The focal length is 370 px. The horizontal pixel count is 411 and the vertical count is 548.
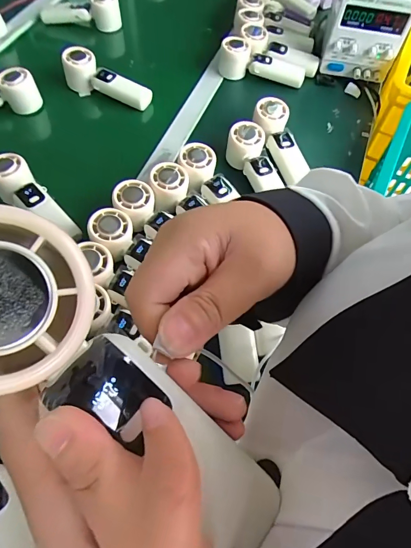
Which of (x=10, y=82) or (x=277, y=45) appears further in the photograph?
(x=277, y=45)

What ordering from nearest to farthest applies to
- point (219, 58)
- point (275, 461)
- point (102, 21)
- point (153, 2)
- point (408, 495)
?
point (408, 495) → point (275, 461) → point (219, 58) → point (102, 21) → point (153, 2)

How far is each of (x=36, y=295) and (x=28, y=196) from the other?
18.46 inches

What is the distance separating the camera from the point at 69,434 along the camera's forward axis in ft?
0.377

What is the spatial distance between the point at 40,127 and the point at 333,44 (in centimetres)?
57.3

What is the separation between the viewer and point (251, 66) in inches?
27.94

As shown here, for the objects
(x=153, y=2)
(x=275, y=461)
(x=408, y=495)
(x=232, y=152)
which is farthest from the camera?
(x=153, y=2)

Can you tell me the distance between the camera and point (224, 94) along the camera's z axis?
76.0 cm

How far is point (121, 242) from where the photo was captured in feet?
1.576

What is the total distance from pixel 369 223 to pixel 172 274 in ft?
0.457

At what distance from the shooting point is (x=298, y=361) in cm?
17.7

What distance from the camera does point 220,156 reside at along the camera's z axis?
2.332 ft

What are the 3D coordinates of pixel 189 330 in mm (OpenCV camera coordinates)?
(-7, 24, 154)

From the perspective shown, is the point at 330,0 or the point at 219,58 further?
the point at 330,0

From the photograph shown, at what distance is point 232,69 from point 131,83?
7.94 inches

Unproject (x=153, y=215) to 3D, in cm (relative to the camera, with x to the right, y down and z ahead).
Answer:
(-7.3, -8.1, 51.8)

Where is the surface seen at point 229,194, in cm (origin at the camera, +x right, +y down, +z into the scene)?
(3.6, -11.8, 54.9)

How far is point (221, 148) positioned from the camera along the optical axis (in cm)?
70.4

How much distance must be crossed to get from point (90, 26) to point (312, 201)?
0.828 m

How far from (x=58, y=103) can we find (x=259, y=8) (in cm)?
46.4

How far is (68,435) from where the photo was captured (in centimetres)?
11.5

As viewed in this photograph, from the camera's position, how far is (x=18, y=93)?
63.7 cm

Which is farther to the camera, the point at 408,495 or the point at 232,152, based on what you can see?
the point at 232,152
